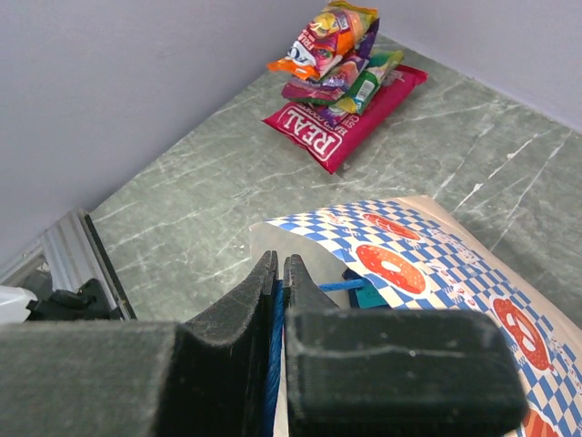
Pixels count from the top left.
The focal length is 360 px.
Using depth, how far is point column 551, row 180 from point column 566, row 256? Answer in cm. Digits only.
11
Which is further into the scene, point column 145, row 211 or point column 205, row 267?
point column 145, row 211
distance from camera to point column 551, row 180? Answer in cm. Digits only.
50
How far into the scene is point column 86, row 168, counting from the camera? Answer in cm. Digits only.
71
